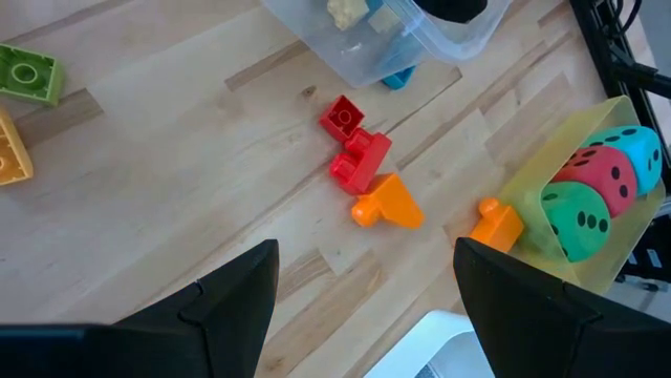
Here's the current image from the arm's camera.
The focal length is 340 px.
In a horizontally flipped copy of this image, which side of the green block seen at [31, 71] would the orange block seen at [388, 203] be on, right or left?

left

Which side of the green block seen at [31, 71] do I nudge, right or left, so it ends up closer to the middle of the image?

left

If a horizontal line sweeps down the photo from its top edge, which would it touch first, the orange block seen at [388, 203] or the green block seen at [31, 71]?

the green block

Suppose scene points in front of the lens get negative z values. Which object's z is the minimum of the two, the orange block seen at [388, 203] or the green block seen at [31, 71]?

the orange block

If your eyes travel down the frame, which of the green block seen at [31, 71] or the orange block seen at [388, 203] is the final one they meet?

the orange block

